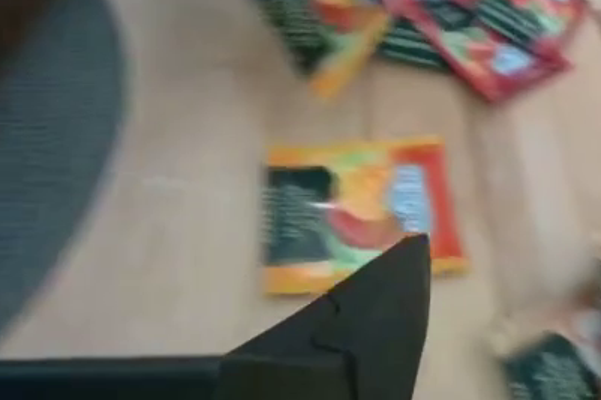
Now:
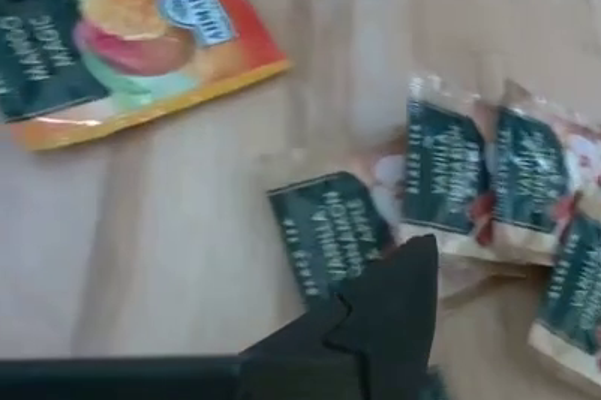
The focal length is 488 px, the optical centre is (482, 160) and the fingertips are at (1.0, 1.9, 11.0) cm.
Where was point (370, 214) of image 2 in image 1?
[581, 370]
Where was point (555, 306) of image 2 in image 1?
out of view
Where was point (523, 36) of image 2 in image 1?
out of view
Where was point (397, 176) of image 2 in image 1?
[596, 330]
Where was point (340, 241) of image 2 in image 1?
[561, 398]
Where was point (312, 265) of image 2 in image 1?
out of view
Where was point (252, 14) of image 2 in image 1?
[446, 207]
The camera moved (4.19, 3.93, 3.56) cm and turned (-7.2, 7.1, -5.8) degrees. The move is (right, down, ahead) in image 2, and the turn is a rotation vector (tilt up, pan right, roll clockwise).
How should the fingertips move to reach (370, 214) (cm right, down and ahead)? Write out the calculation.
Match in image 1: (581, 370)
Lens distortion: small
Corrected for the turn = (581, 370) rotated by (7.2, -7.1, 5.8) degrees = (499, 304)
Disparity in x = 499 − 370 = 129 px
Pixels from centre = 499 − 482 = 17 px
Depth = (focal length × move right − pixels from centre × move ahead) ÷ disparity = (488 × 4.19 − 17 × 3.56) ÷ 129 = (2044.72 − 60.52) ÷ 129 = 1984.2 ÷ 129 = 15.4 cm
Right of the camera = (x − centre x) × depth ÷ focal length = (370 − 482) × 15.4 ÷ 488 = -3.5 cm
Down from the camera = (y − centre y) × depth ÷ focal length = (214 − 160) × 15.4 ÷ 488 = 1.7 cm
From the fingertips = (right, down, depth) − fingertips = (-3.5, 1.7, 15.4) − (1.0, 1.9, 11.0) = (-4.5, -0.2, 4.4) cm
Would closing now pinch that exact spot? no
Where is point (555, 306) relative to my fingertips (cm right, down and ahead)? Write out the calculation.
Match in image 1: out of view, so can't triangulate
Depth by eye ≈ 15.6 cm
Right of the camera = (x − centre x) × depth ÷ focal length = (555 − 482) × 15.6 ÷ 488 = 2.3 cm
Down from the camera = (y − centre y) × depth ÷ focal length = (306 − 160) × 15.6 ÷ 488 = 4.7 cm
From the fingertips = (right, down, depth) − fingertips = (2.3, 4.7, 15.6) − (1.0, 1.9, 11.0) = (1.3, 2.8, 4.6) cm
Would closing now pinch that exact spot? no
